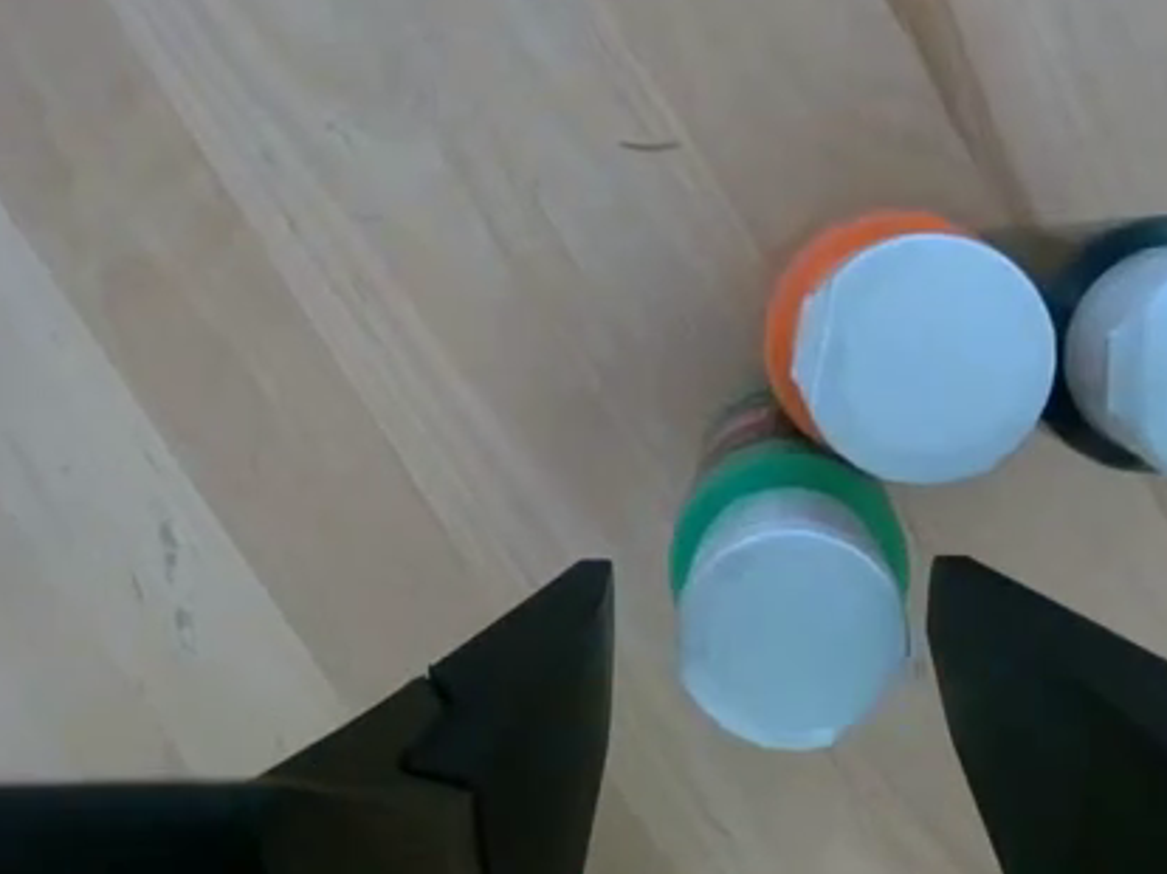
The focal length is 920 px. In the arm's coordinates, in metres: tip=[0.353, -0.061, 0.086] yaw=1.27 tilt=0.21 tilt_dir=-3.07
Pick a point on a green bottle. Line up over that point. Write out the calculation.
Green bottle: at (790, 599)
Spot straight below the gripper: (765, 588)
Gap right in the picture ~ 0.003 m
Gap up in the picture ~ 0.003 m
Picture right, in the arm's axes = (cos(yaw), sin(yaw)) = (cos(1.27), sin(1.27)) = (0.296, 0.955)
Picture up, in the arm's axes = (-sin(yaw), cos(yaw)) = (-0.955, 0.296)
Move = gap right * picture right + gap up * picture up = 0.003 * (0.296, 0.955) + 0.003 * (-0.955, 0.296) = (-0.002, 0.004) m
New position = tip + move = (0.353, -0.061) + (-0.002, 0.004) = (0.351, -0.057) m
Distance to move = sqrt((-0.002)**2 + 0.004**2) = 0.004 m
Lined up before the move (within 0.02 m)? 0.004 < 0.02, so yes
